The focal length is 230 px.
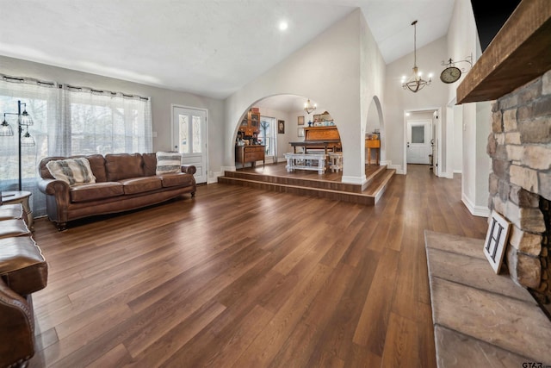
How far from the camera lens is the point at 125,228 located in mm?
3059

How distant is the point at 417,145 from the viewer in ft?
33.9

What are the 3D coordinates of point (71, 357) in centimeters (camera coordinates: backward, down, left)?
(-115, 87, 102)

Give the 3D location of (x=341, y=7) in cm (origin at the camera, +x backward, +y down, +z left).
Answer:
(-420, -323, -120)

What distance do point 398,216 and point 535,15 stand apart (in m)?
2.81

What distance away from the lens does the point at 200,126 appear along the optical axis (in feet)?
20.6

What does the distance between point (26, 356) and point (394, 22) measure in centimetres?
702

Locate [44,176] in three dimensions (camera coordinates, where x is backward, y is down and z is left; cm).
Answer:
(-347, -12, 349)

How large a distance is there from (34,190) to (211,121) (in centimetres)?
400

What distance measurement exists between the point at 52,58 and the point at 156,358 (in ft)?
15.4

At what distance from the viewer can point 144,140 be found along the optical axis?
5.01m

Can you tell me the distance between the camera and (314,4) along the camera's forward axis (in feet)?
12.9

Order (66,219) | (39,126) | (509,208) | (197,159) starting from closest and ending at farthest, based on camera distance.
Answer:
(509,208)
(66,219)
(39,126)
(197,159)

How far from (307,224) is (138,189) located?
287 cm

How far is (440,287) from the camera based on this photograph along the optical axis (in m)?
1.56

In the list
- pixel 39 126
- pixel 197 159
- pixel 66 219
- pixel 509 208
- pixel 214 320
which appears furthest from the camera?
pixel 197 159

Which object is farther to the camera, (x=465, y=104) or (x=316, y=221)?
(x=465, y=104)

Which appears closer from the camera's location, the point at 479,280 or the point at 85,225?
the point at 479,280

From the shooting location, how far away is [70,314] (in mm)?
1459

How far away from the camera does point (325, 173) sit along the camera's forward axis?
19.2ft

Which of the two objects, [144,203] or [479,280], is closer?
[479,280]

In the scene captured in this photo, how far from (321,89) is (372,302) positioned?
436 centimetres

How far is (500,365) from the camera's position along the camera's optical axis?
1011mm
